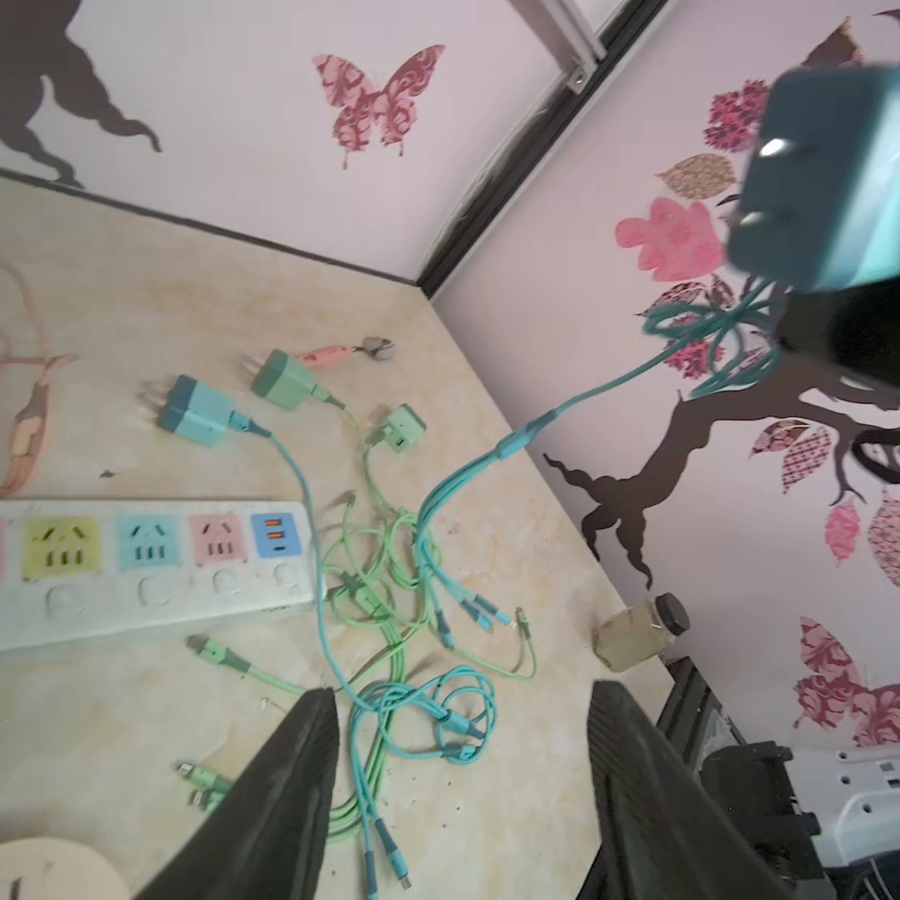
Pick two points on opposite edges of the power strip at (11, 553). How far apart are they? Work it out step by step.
Actual span ≈ 7.6 cm
Endpoints: (3, 500), (26, 646)
Apparent span = √((26 - 3)² + (646 - 500)²) = 148 px
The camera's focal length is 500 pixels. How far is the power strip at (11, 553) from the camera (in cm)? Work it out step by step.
Depth = focal length × actual span / apparent span = 500 × 7.6 / 148 = 25.7 cm
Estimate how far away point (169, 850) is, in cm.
25.7
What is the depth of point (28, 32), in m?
0.41
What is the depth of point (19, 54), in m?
0.42
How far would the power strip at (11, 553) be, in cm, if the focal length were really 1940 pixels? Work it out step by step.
Depth = focal length × actual span / apparent span = 1940 × 7.6 / 148 = 99.6 cm
